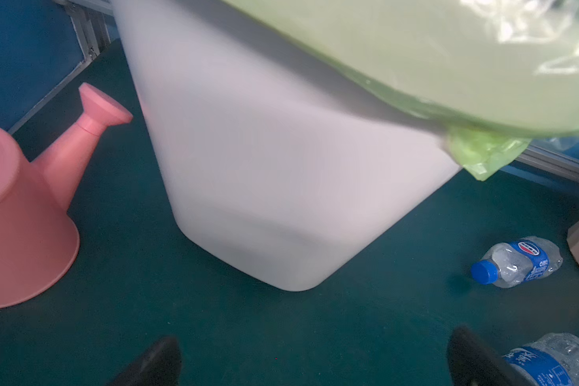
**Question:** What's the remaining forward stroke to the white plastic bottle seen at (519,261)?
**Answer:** 23.0 cm from the fingertips.

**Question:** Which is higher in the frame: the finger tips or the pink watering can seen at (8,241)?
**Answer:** The pink watering can seen at (8,241) is higher in the frame.

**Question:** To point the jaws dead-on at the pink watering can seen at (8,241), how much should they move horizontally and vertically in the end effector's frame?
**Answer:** To line the gripper up with the pink watering can seen at (8,241) in its own frame, it should move 20.9 cm left and 2.4 cm down.

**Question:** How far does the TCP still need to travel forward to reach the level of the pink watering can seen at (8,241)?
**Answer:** Roughly 9.2 cm.

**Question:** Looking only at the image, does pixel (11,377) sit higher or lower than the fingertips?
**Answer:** In the image, pixel (11,377) appears lower than the fingertips.

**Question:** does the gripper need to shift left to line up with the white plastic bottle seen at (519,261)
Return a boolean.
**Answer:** False

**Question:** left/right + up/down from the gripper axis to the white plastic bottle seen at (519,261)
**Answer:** It's 30.1 cm right and 16.3 cm down in the gripper's frame.

